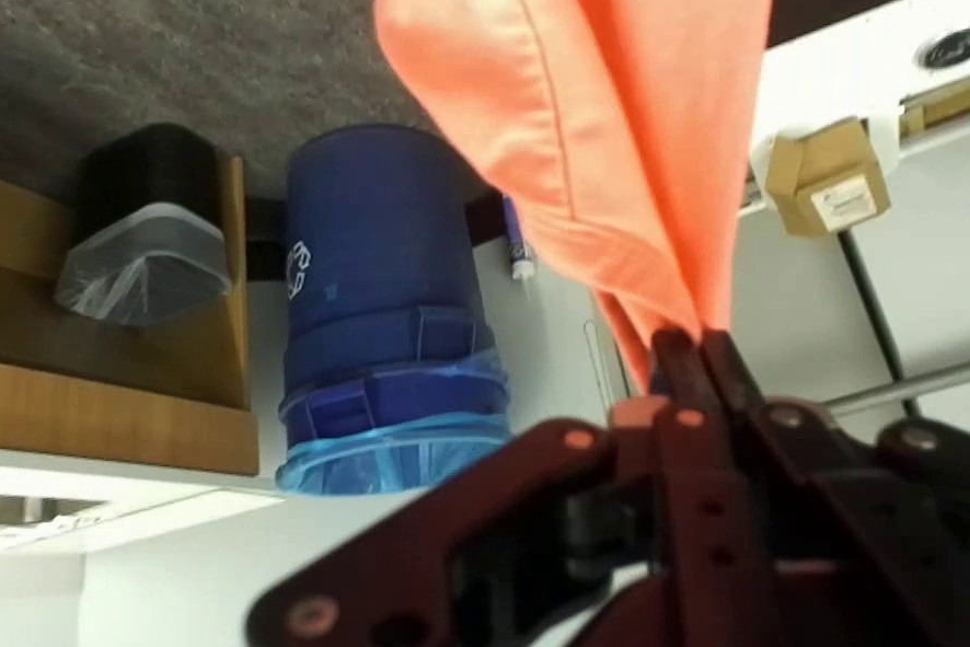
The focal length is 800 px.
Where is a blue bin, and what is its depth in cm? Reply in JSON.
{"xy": [394, 404], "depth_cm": 184.7}
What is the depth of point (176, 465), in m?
1.65
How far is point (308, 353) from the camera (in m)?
1.96
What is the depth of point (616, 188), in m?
0.17
